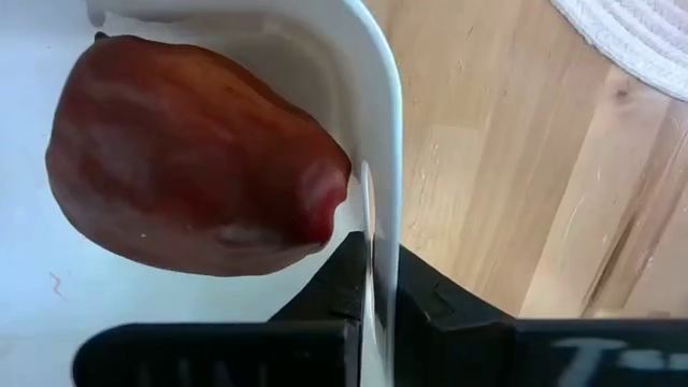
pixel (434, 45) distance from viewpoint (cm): 13.4
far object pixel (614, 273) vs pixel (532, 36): pixel (614, 273)
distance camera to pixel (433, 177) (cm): 15.5
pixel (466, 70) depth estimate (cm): 13.8
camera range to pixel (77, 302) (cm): 16.2
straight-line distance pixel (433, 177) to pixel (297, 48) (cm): 7.8
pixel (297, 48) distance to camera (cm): 13.1
